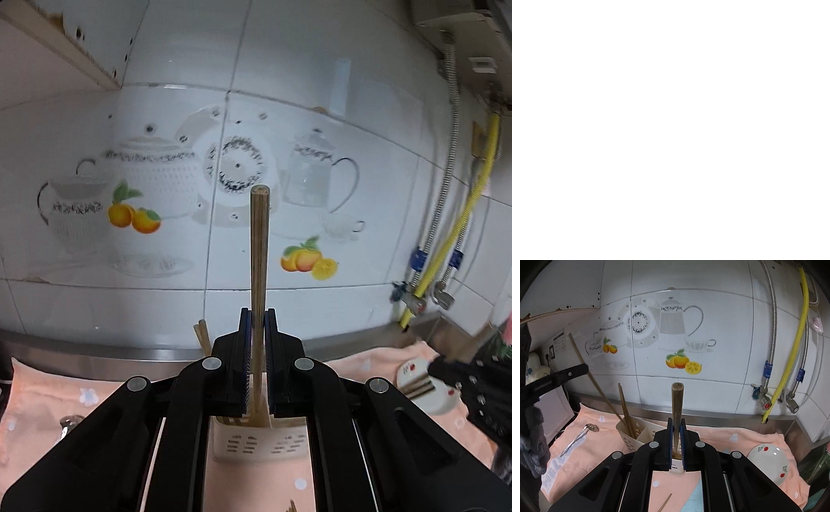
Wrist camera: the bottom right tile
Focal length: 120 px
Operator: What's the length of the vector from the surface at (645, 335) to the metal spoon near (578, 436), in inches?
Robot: about 19.0 inches
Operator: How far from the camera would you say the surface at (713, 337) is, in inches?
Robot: about 10.5 inches
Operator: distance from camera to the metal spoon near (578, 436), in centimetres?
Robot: about 35.8 centimetres
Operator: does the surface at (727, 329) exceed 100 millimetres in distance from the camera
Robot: yes
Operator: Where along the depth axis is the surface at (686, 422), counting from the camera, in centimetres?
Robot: about 38.7 centimetres
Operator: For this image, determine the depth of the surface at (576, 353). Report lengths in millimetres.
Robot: about 353 millimetres
